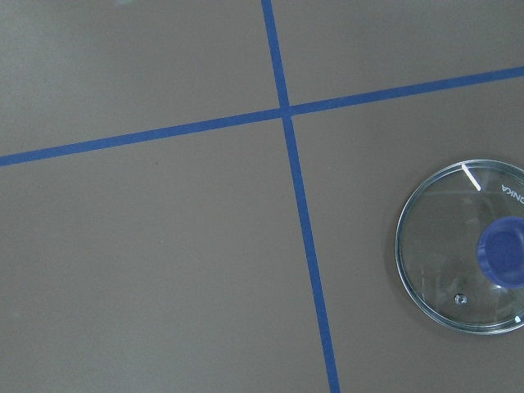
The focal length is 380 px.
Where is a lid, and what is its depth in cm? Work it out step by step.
Pixel: (459, 246)
Edges: (459, 162), (459, 329)
Apparent size = 329 - 162 = 167 px
Physical size ≈ 16.8 cm
Depth = focal length × physical size / apparent size = 380 × 16.8 / 167 = 38.2 cm
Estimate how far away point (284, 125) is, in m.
0.391
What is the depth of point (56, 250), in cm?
39.0
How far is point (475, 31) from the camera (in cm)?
39.2
